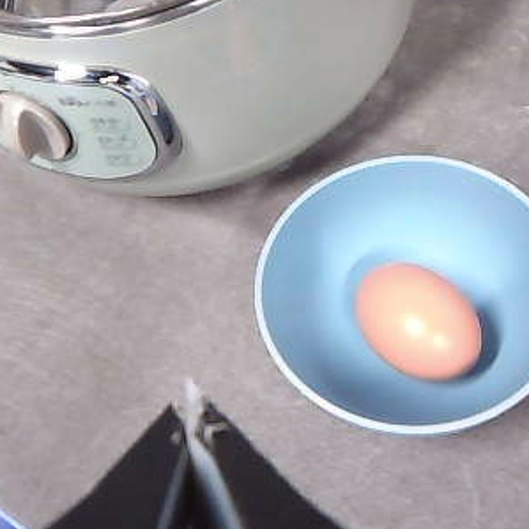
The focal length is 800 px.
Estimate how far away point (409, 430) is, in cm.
29.2
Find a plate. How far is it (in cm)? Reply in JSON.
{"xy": [319, 227], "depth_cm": 35.2}
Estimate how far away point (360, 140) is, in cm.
41.7
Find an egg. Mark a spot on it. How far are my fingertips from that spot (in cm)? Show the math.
Where the fingertips would meet: pixel (192, 421), depth ≈ 13.4 cm
Egg: pixel (420, 321), depth ≈ 32.4 cm
Forward = object depth - fingertip depth = 32.4 - 13.4 = 19.0 cm
Right of the fingertips ≈ 9.2 cm
Down from the fingertips ≈ -0.4 cm
Distance = sqrt(forward^2 + right^2 + down^2) = sqrt(19.0^2 + 9.2^2 + (-0.4)^2) = 21.1 cm
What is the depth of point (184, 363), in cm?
38.0
